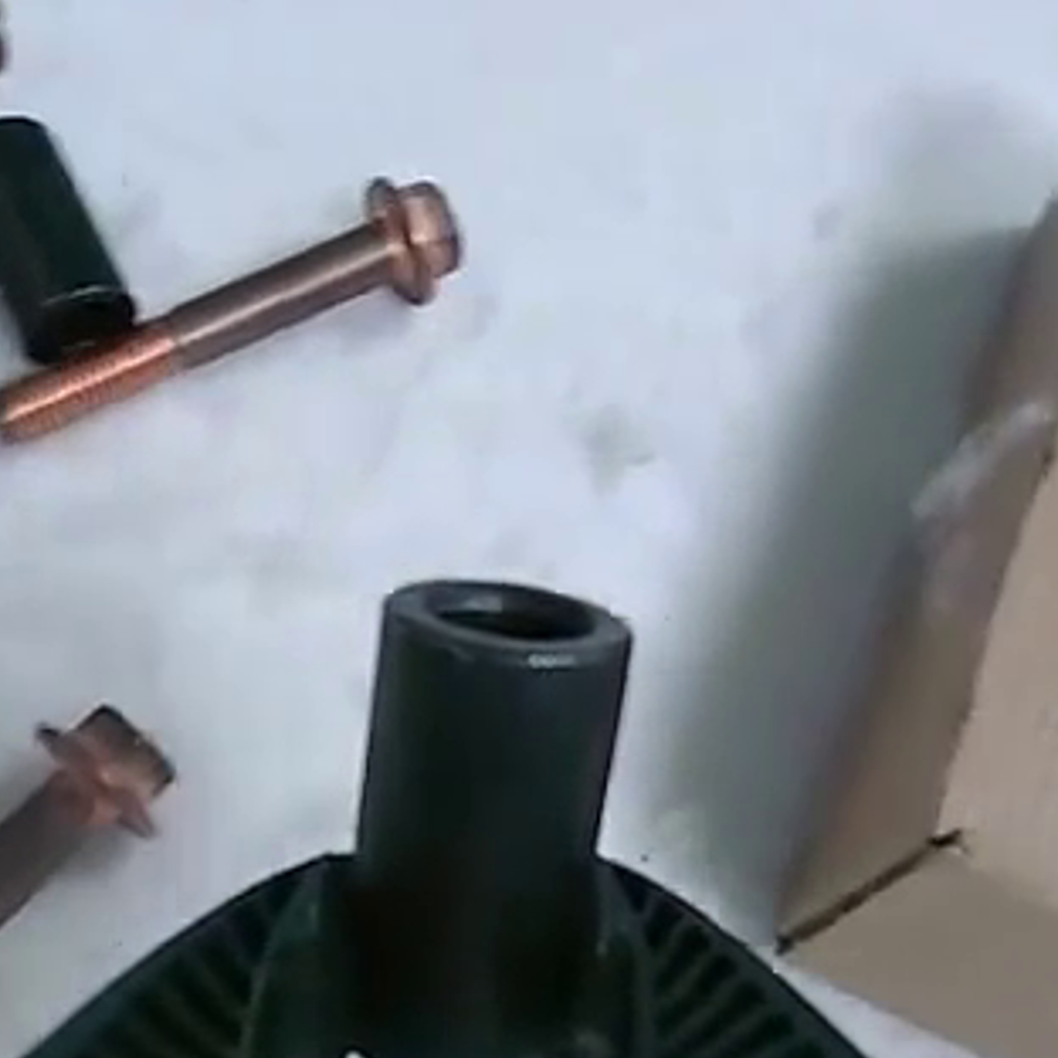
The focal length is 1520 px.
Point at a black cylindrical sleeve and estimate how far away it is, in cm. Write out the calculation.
Pixel: (496, 781)
Edges: (359, 820), (594, 850)
Span in pixels = √((594 - 359)² + (850 - 820)²) = 237 px
True span ≈ 1.8 cm
Distance from the camera = focal length · true span / span in pixels = 1520 · 1.8 / 237 = 11.5 cm
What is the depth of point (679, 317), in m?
0.252
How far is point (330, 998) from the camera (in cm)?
11.7
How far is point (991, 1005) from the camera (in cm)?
19.4
